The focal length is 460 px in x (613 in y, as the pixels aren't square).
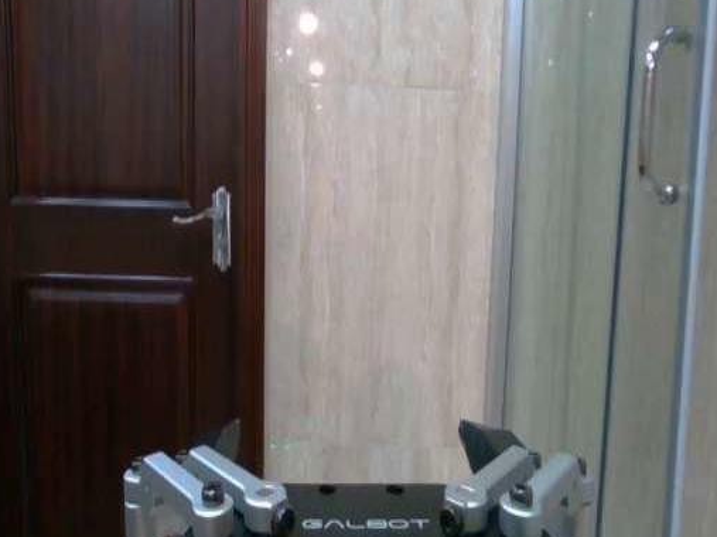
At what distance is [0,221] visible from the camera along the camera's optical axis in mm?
1046

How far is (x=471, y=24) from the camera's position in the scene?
40.47 inches

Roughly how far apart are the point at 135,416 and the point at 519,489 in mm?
1168

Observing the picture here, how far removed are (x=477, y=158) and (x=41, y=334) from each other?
1.091 metres

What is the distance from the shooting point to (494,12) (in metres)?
1.031

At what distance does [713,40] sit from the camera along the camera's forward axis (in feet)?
1.870

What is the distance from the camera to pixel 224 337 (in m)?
1.110

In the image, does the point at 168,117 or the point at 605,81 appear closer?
the point at 605,81

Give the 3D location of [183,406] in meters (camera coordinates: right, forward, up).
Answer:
(-0.440, 1.114, -0.259)

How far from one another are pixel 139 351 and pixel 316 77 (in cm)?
65.6

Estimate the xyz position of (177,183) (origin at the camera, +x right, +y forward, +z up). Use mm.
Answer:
(-438, 1081, 156)

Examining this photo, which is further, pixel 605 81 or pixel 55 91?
pixel 55 91

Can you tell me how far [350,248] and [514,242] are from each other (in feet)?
1.184

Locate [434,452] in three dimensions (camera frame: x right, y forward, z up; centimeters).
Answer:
(17.6, 107.1, -32.1)

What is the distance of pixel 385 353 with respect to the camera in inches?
41.34

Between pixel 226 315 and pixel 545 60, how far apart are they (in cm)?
83.8

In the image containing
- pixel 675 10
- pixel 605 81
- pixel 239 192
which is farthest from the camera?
pixel 239 192

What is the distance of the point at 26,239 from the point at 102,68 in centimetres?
36.4

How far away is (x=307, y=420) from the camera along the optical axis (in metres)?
1.040

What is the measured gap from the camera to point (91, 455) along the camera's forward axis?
3.620 feet

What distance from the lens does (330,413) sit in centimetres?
104.4

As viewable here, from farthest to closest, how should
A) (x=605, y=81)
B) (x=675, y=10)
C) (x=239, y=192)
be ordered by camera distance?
(x=239, y=192) → (x=605, y=81) → (x=675, y=10)
